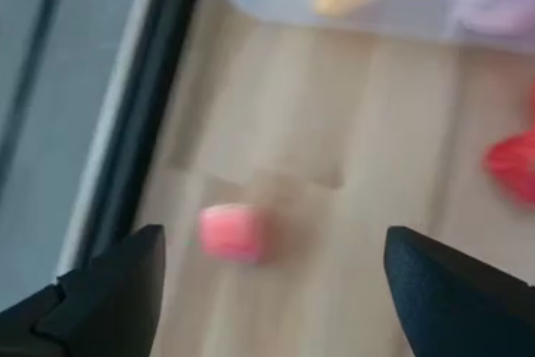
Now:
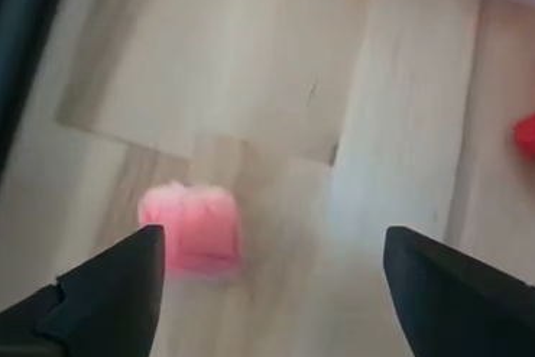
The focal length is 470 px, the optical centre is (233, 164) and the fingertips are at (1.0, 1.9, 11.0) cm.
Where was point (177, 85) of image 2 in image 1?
[238, 139]
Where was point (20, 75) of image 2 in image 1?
[149, 140]
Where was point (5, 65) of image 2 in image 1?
[139, 136]
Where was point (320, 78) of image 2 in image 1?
[332, 125]
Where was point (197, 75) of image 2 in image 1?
[250, 131]
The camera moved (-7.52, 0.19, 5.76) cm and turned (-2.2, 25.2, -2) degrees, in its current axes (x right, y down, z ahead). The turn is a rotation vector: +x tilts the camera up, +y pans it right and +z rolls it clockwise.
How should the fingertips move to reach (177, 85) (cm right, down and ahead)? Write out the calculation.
In image 1: (238, 139)
Lens distortion: small
Corrected for the turn = (238, 139) rotated by (2.2, -25.2, 2) degrees = (19, 113)
Disparity in x = 19 - 177 = -158 px
Pixels from centre = 19 - 233 = -214 px
Depth = (focal length * move right - pixels from centre * move ahead) / disparity = (470 * (-7.52) - (-214) * 5.76) / (-158) = (-3534.4 - (-1232.64)) / (-158) = -2301.76 / (-158) = 14.6 cm
Right of the camera = (x - centre x) * depth / focal length = (177 - 233) * 14.6 / 470 = -1.7 cm
Down from the camera = (y - centre y) * depth / focal length = (85 - 164) * 14.6 / 470 = -2.5 cm
Offset = (right, down, depth) - fingertips = (-1.7, -2.5, 14.6) - (1.0, 1.9, 11.0) = (-2.7, -4.4, 3.6) cm
Would closing now pinch that exact spot? no
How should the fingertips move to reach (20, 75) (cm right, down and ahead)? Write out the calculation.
In image 1: (149, 140)
Lens distortion: small
Corrected for the turn = (149, 140) rotated by (2.2, -25.2, 2) degrees = (-99, 107)
Disparity in x = -99 - 20 = -119 px
Pixels from centre = -99 - 233 = -332 px
Depth = (focal length * move right - pixels from centre * move ahead) / disparity = (470 * (-7.52) - (-332) * 5.76) / (-119) = (-3534.4 - (-1912.32)) / (-119) = -1622.08 / (-119) = 13.6 cm
Right of the camera = (x - centre x) * depth / focal length = (20 - 233) * 13.6 / 470 = -6.2 cm
Down from the camera = (y - centre y) * depth / focal length = (75 - 164) * 13.6 / 470 = -2.6 cm
Offset = (right, down, depth) - fingertips = (-6.2, -2.6, 13.6) - (1.0, 1.9, 11.0) = (-7.2, -4.5, 2.6) cm
Would closing now pinch that exact spot? no
